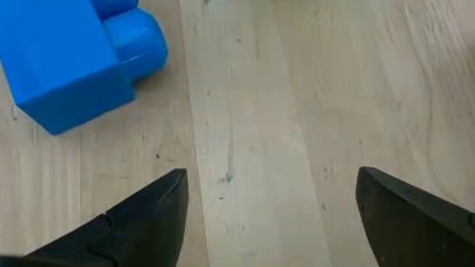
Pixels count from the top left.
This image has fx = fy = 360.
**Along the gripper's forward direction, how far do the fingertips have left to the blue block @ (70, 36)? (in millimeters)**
Approximately 41 millimeters.

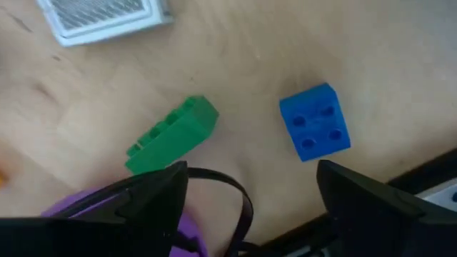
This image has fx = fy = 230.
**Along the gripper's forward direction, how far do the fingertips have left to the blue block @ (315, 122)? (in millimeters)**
Approximately 36 millimeters.

